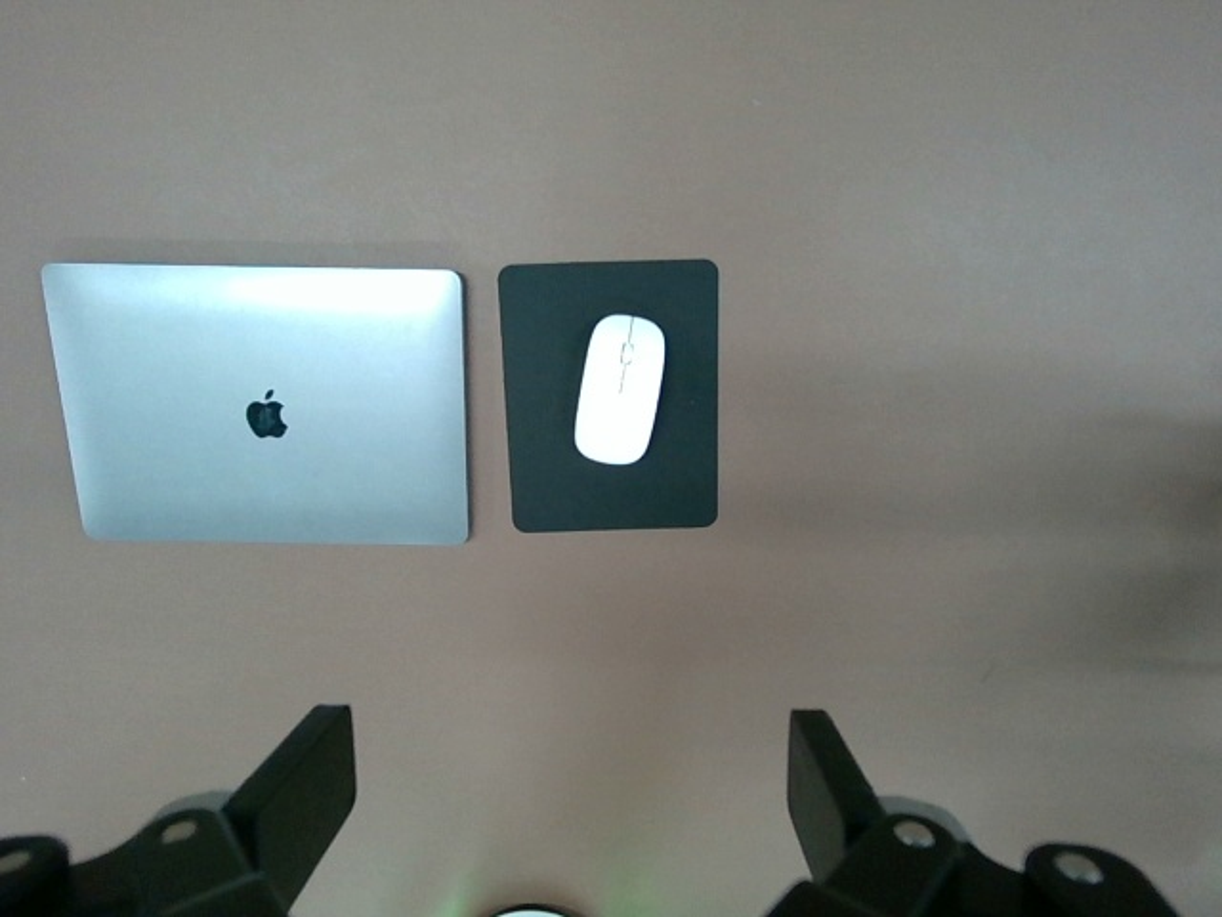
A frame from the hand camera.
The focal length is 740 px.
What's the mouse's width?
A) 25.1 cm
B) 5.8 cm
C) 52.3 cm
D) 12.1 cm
B) 5.8 cm

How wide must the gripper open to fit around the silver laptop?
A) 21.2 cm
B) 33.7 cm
A) 21.2 cm

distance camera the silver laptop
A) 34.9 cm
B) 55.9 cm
B) 55.9 cm

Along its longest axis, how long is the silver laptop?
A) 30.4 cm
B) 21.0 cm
A) 30.4 cm

